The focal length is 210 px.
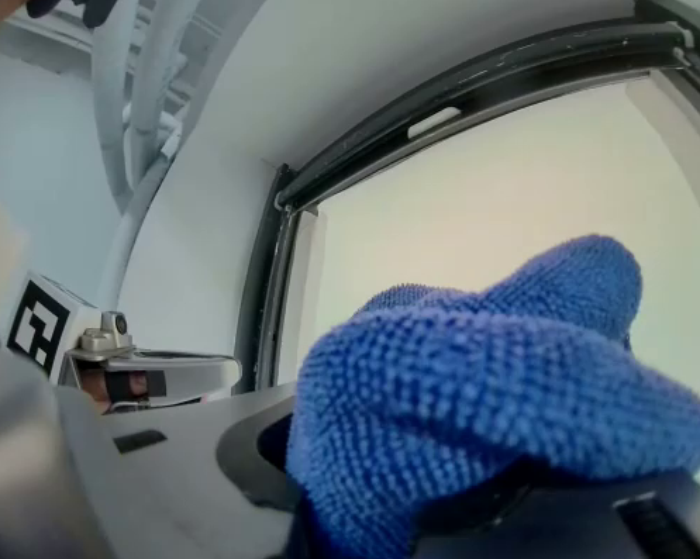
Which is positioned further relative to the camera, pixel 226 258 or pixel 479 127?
pixel 226 258

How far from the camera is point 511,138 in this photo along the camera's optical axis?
22.1 centimetres

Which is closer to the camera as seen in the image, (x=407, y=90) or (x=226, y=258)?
(x=407, y=90)

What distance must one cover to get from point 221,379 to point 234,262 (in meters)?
0.38

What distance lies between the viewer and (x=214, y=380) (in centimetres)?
14.8

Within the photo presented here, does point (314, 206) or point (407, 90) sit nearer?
point (407, 90)

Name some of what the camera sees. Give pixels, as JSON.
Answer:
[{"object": "cloth", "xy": [489, 375]}]

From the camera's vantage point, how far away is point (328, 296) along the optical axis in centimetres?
44.0

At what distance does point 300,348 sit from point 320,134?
1.624 ft

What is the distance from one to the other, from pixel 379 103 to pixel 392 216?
236 mm

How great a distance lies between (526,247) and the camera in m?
0.21

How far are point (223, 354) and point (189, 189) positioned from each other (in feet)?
1.24

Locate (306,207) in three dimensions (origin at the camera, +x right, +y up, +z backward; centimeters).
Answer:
(-10.9, 17.4, -50.4)

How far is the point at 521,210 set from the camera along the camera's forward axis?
0.717 ft

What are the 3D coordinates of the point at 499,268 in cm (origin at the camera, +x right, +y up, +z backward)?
(19.1, 1.3, -23.4)

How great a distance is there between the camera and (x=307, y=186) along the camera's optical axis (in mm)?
432

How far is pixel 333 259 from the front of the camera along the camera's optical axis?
0.45 meters

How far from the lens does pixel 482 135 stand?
10.01 inches
